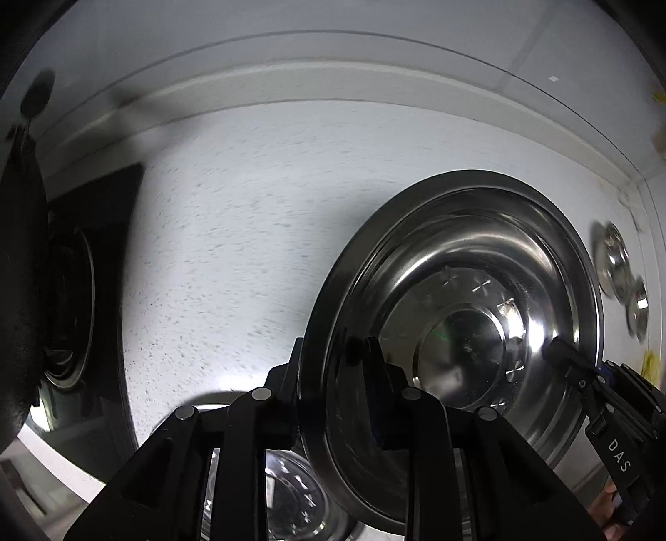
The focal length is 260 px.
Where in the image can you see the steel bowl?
[458, 316]

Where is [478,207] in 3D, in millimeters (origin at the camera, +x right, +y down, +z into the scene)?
(83, -44, 124)

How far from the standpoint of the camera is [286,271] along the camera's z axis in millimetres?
249

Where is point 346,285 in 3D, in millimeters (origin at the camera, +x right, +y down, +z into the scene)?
(5, 1, 102)

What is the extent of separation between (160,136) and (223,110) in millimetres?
105

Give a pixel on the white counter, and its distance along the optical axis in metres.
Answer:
(233, 233), 0.251 metres

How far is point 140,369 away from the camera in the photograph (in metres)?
0.219

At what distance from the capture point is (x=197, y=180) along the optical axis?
0.851 ft

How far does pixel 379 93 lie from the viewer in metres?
0.251

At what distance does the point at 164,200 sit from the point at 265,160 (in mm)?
136

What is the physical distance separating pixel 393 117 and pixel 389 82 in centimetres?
6.4

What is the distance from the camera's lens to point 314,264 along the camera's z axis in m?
0.252

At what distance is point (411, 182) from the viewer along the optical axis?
0.900 feet

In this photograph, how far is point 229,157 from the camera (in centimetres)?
26.6

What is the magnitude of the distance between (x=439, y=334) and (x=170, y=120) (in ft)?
1.406

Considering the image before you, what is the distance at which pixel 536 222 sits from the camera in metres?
0.125
